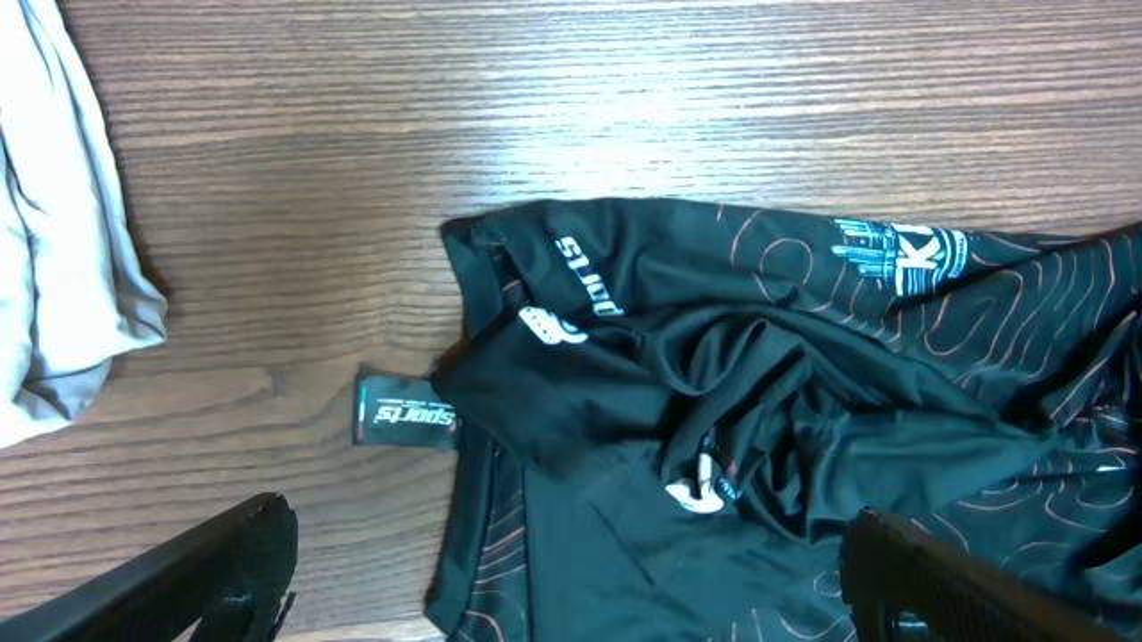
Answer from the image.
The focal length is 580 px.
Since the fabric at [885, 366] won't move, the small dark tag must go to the right in the image to meet it.
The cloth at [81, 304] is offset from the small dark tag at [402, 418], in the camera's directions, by 9 centimetres left, 5 centimetres up and 6 centimetres back.
